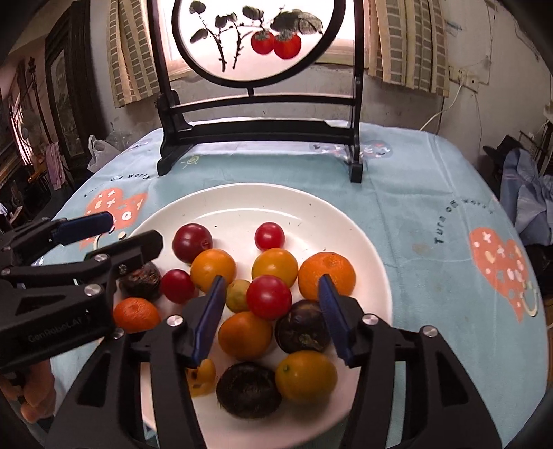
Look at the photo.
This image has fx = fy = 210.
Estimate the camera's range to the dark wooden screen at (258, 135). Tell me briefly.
It's 13.6 inches away.
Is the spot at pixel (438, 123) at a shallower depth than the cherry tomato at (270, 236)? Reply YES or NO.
NO
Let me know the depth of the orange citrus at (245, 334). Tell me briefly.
It's roughly 4.8 inches from the lens.
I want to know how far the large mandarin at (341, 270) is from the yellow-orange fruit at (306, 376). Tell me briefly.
roughly 3.1 inches
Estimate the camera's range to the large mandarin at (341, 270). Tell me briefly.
5.8 inches or so.
